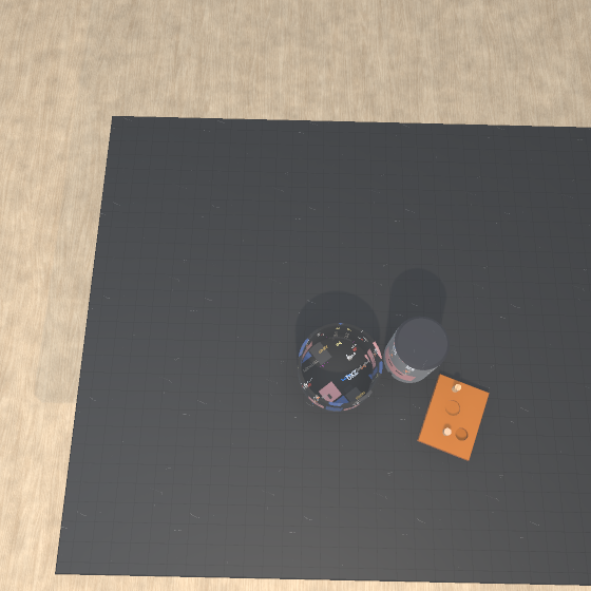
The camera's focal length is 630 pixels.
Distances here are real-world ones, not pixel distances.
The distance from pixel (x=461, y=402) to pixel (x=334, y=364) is 8 inches.
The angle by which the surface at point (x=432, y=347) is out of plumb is 90 deg.
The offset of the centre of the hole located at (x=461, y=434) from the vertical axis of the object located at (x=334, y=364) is 8 inches.
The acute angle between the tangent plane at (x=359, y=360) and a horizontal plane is 0 deg.
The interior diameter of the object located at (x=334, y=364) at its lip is 4 inches.
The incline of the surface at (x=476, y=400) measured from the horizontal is 0 deg.
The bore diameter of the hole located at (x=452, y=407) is 1 inch.
